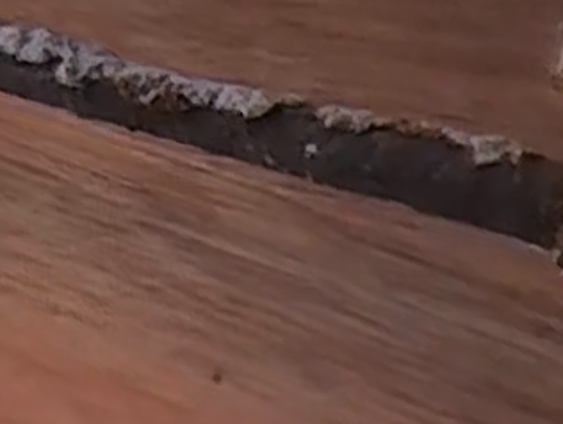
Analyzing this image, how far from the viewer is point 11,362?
28.5 centimetres

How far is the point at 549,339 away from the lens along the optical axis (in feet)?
0.629

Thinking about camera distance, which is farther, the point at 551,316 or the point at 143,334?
the point at 143,334

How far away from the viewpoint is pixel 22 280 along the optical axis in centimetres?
27.8

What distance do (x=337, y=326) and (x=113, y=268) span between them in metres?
0.064

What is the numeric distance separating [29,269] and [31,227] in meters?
0.013

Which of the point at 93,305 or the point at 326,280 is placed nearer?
the point at 326,280

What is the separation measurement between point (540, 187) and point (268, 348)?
13.1 cm

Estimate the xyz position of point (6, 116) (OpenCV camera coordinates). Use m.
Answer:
(-0.068, -0.024, 0.259)

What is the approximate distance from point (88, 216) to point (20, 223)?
0.085 feet

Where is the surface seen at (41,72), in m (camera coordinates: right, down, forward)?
(-0.035, -0.021, 0.154)

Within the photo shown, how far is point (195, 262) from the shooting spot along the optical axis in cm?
24.0

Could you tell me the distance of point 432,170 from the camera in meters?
0.118

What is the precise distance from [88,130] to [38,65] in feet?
0.296

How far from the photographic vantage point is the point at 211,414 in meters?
0.250

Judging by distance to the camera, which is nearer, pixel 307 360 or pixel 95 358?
pixel 307 360

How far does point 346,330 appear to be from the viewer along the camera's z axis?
22.0cm

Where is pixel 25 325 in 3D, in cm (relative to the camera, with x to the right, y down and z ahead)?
(-6.8, 3.0, 28.0)

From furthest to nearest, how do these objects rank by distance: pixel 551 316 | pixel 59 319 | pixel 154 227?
pixel 59 319, pixel 154 227, pixel 551 316

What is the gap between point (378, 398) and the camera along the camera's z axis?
0.219 m

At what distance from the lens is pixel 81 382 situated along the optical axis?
0.270 m

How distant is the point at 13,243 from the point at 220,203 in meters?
0.074

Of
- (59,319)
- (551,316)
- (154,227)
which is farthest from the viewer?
(59,319)
